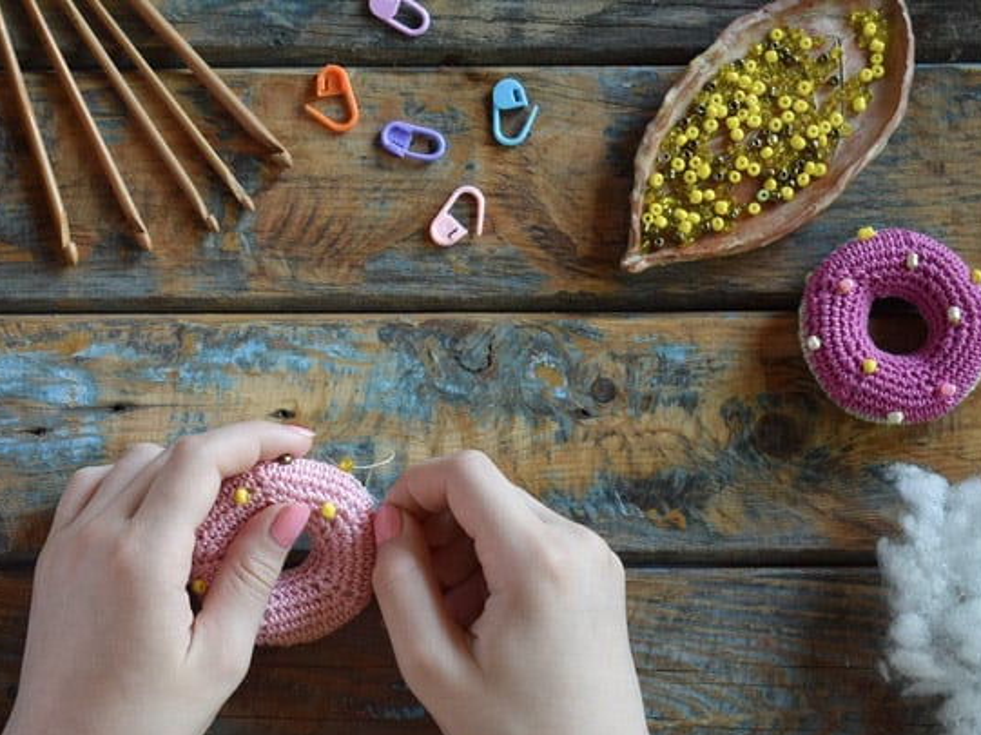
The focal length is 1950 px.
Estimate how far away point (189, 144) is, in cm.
72.5
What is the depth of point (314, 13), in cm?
72.6
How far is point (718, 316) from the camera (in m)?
0.719
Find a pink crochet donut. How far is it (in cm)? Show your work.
Position in the image: (883, 369)
Edges: (835, 251), (958, 403)
Span in the image = sqrt((958 - 835)^2 + (403 - 251)^2) = 196 px
Actual span: about 7.0 cm
Distance from the camera = focal length * actual span / span in the image = 1950 * 7.0 / 196 = 69.6 cm
